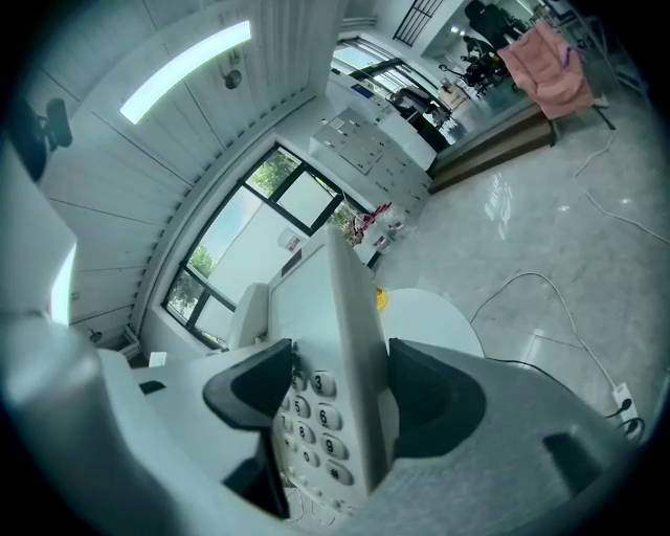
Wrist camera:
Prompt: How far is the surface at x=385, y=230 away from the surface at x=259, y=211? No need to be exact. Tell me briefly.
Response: That's roughly 2.1 metres.

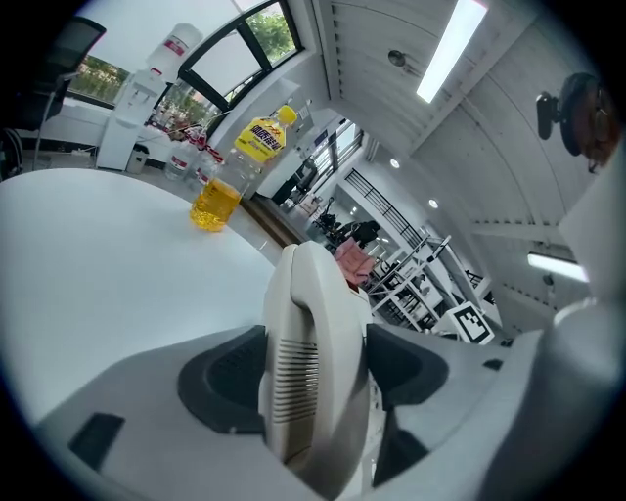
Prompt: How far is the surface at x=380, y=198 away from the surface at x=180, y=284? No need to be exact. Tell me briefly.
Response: That's roughly 7.3 metres.

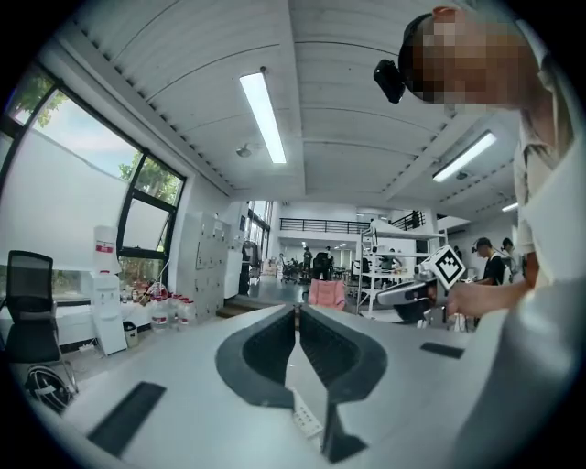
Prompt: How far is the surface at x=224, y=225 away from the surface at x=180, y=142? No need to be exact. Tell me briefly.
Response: That's roughly 1.8 metres.

